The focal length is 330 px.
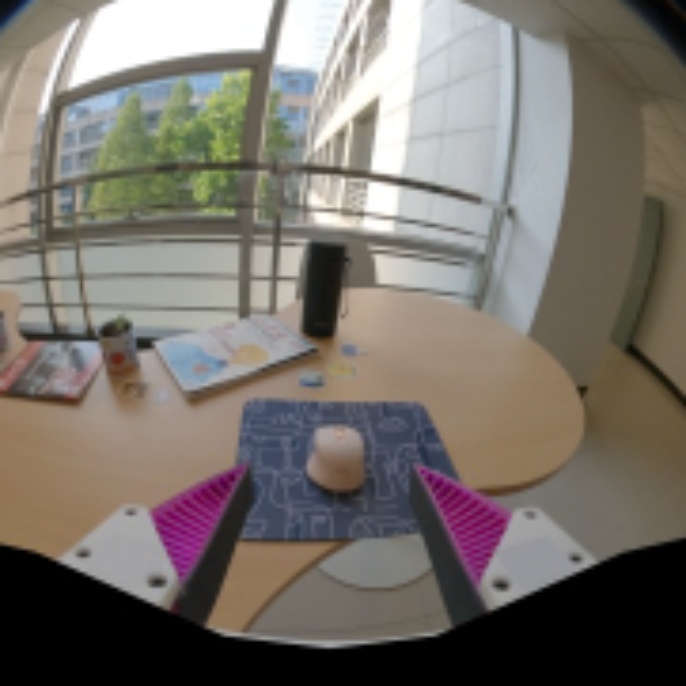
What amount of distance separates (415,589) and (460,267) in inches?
75.31

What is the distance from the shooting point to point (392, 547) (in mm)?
1022

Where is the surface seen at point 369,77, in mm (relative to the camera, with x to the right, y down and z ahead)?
(215, -1925, 1813)

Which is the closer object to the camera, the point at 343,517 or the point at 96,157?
the point at 343,517

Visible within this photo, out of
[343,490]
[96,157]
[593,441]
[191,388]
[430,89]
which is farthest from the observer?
[430,89]

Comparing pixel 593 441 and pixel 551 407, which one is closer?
pixel 551 407

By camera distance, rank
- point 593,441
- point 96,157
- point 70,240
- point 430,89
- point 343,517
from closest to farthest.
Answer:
point 343,517 → point 96,157 → point 70,240 → point 593,441 → point 430,89

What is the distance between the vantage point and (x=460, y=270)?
213.3cm

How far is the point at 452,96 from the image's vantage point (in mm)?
2175

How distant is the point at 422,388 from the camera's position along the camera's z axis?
2.036 ft

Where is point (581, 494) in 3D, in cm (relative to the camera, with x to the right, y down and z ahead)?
(130.1, 80.6, 127.8)

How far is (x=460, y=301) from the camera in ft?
7.329

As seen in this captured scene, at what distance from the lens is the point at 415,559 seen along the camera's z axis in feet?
3.225

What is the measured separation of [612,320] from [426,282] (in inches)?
56.73

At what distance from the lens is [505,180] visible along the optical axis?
1742 millimetres

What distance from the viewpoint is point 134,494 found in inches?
12.52

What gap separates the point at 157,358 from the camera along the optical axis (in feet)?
1.900

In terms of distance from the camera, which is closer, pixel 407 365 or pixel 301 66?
pixel 407 365

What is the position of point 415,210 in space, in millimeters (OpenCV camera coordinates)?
(447, -814, 1894)

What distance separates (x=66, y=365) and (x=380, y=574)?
1.105 meters

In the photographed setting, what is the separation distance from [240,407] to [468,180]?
245.7 centimetres

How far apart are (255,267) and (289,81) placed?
1161 mm

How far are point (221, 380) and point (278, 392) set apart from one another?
100mm
